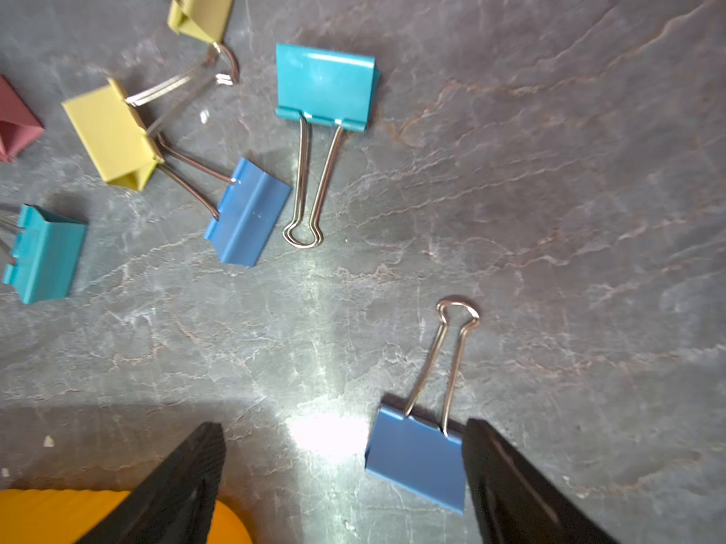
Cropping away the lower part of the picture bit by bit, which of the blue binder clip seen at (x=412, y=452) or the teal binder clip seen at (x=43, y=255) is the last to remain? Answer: The teal binder clip.
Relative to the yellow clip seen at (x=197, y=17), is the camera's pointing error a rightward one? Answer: Yes.
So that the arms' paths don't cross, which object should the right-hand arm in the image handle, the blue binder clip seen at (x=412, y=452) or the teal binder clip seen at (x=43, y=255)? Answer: The blue binder clip.
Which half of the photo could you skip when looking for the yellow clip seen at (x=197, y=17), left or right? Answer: Right.
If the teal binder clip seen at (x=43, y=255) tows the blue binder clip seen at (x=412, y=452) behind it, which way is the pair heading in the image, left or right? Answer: Left.
